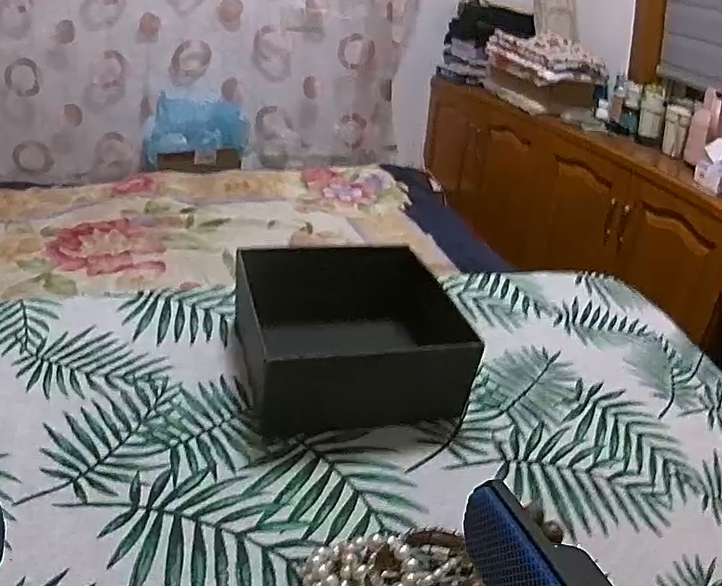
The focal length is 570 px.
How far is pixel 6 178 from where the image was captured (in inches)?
72.94

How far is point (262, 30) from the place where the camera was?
6.600 ft

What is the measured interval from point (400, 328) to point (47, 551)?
0.947 feet

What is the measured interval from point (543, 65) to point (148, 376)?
176.3 cm

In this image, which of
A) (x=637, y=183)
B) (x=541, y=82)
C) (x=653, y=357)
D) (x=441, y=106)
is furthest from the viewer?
(x=441, y=106)

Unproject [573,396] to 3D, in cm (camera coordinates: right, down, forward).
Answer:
(15.6, 7.1, 39.0)

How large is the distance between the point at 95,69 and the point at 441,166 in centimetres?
143.7

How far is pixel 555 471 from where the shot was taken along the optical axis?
32.3 centimetres

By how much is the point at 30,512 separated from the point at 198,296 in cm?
22.9

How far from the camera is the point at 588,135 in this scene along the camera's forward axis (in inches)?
63.82

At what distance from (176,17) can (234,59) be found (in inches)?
11.01

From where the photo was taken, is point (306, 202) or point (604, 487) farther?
point (306, 202)

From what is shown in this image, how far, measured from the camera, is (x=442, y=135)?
7.682ft

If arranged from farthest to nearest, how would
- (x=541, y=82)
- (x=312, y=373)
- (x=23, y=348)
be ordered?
1. (x=541, y=82)
2. (x=23, y=348)
3. (x=312, y=373)

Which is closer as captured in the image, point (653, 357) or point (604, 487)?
point (604, 487)

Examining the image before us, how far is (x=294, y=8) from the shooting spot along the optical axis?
2.003 m

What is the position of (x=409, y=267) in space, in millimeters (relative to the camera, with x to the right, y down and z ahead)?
(36, -19, 420)

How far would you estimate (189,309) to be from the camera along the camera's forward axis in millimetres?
418

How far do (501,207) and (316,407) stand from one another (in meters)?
1.837

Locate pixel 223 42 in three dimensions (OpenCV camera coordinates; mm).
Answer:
(-480, -962, 1989)

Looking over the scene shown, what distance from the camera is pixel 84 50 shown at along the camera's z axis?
1.776m

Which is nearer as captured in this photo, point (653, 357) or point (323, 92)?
point (653, 357)

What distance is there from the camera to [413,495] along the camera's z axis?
29.4 cm
